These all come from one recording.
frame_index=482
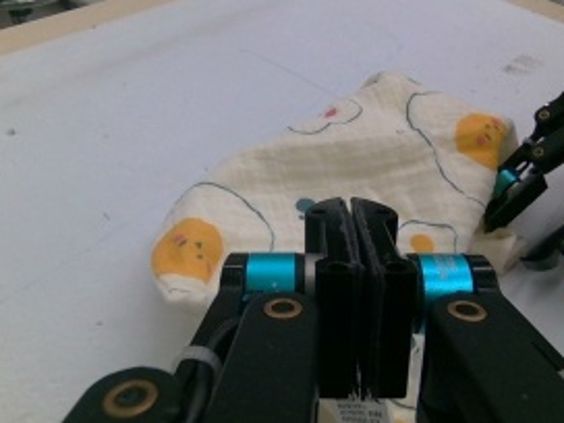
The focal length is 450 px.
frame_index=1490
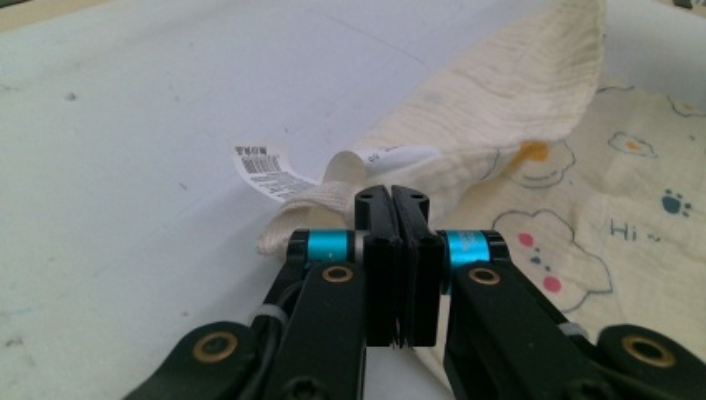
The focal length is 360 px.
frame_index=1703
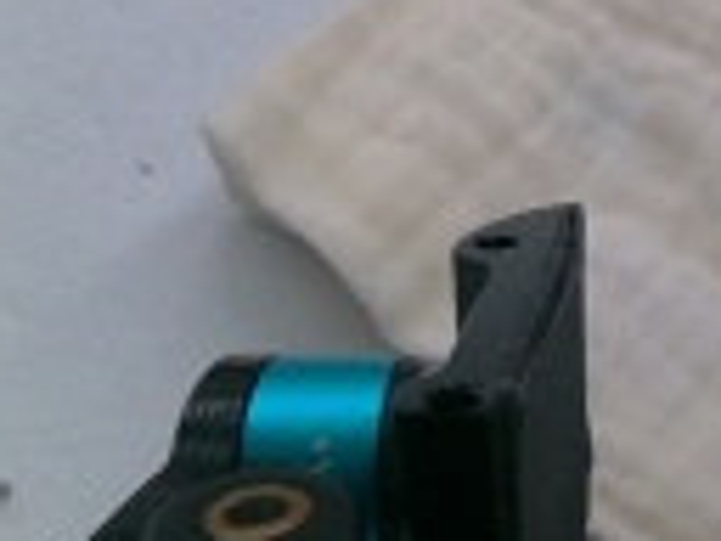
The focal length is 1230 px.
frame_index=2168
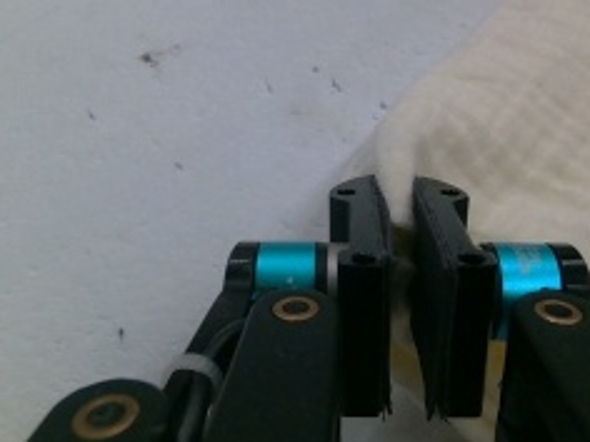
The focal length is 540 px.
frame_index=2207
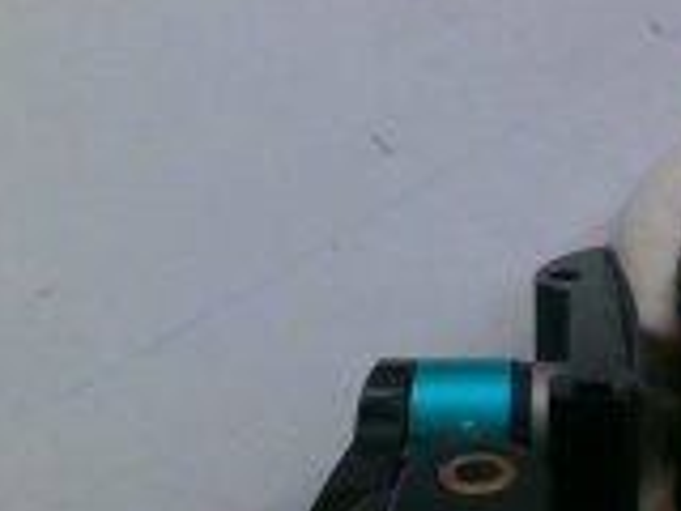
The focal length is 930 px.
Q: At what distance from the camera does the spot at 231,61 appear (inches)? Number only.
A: 7.3
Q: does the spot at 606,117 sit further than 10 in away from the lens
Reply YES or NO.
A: NO
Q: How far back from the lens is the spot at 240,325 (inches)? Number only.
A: 5.8
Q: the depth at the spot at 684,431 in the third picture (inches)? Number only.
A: 5.7
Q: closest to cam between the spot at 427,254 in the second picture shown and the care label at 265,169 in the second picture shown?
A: spot at 427,254 in the second picture shown
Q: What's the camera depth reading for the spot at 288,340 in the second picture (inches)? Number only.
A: 2.2
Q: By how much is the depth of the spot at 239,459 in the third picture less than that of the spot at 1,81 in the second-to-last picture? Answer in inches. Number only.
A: 3.3
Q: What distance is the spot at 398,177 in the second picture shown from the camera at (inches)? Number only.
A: 6.2
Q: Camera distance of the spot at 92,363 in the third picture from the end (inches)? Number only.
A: 6.3
